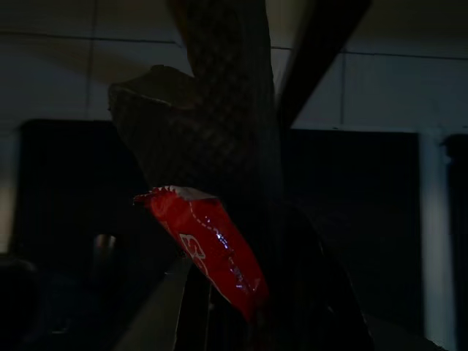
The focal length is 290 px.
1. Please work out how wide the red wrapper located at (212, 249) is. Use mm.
11 millimeters
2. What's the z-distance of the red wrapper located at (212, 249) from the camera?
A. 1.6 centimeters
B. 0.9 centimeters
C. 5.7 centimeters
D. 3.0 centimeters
C
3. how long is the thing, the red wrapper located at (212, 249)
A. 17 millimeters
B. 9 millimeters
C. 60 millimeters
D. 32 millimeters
D
